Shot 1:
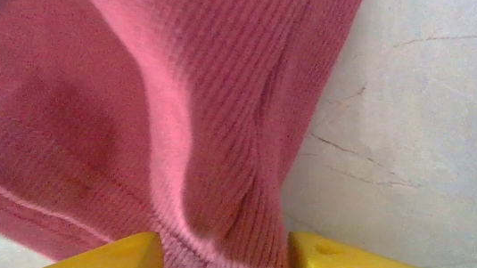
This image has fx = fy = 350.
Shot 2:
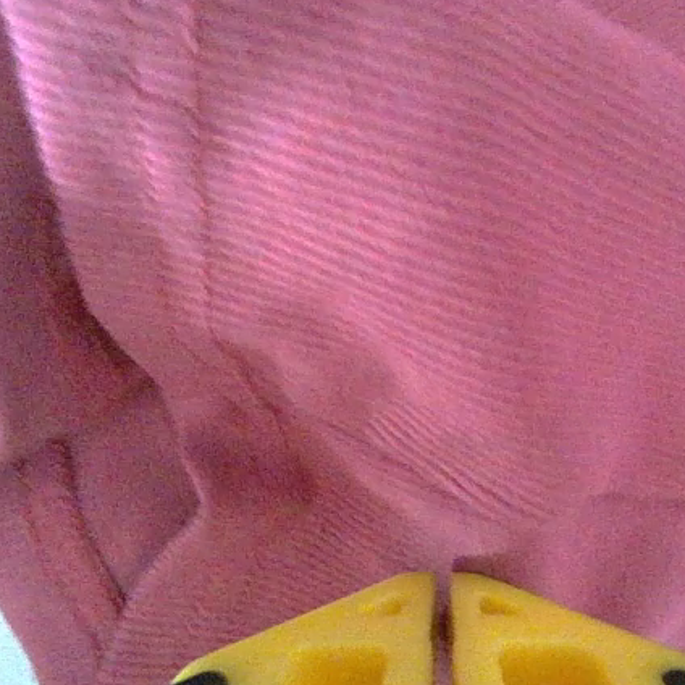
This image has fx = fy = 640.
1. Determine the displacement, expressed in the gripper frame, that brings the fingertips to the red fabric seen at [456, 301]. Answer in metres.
right by 0.002 m; up by 0.044 m; forward by 0.010 m
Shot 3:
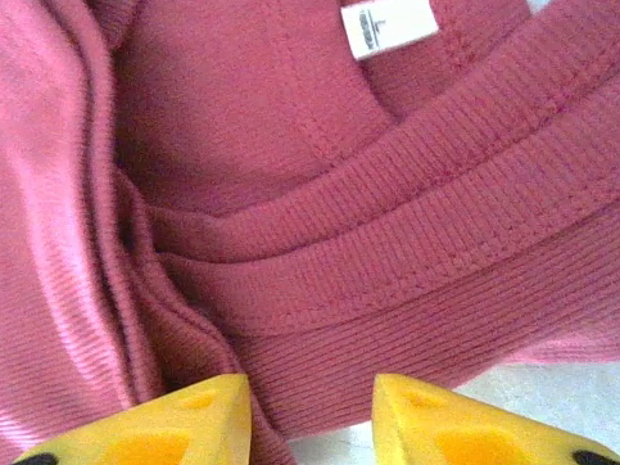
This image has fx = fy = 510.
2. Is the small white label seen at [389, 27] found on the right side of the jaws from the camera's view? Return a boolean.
true
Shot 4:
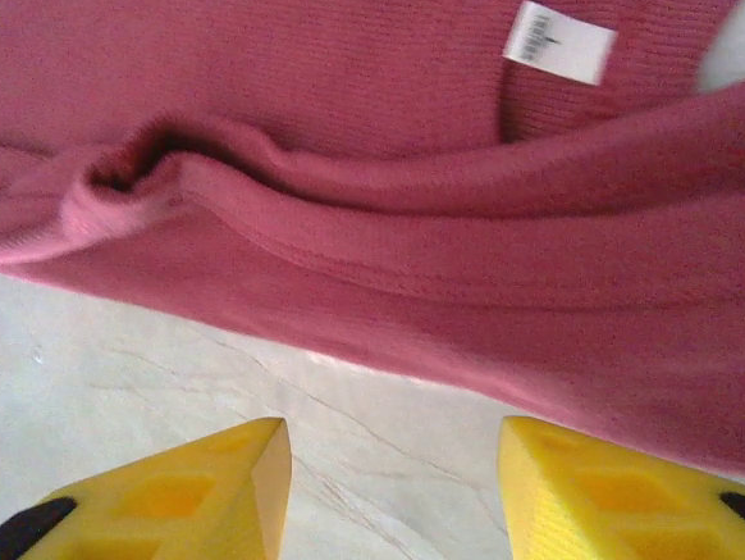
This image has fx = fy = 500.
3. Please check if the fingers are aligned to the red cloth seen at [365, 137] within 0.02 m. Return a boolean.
false
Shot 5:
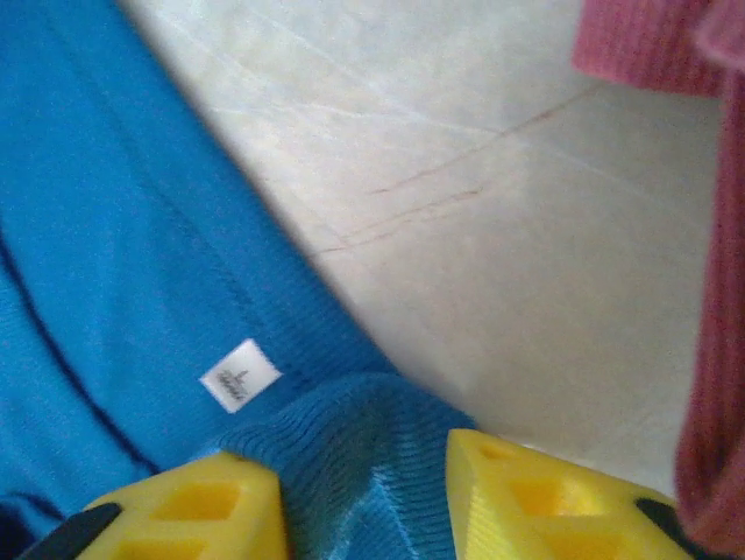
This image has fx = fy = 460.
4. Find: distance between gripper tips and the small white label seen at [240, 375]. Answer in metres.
approx. 0.043 m
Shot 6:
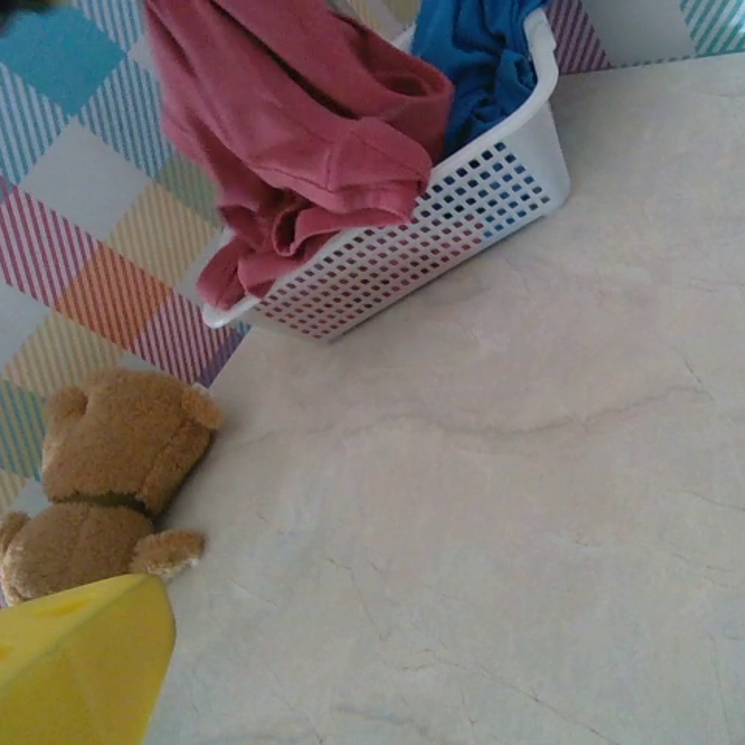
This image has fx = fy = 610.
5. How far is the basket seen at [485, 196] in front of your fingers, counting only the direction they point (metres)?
approx. 0.381 m
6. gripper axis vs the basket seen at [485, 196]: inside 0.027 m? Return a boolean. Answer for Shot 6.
true
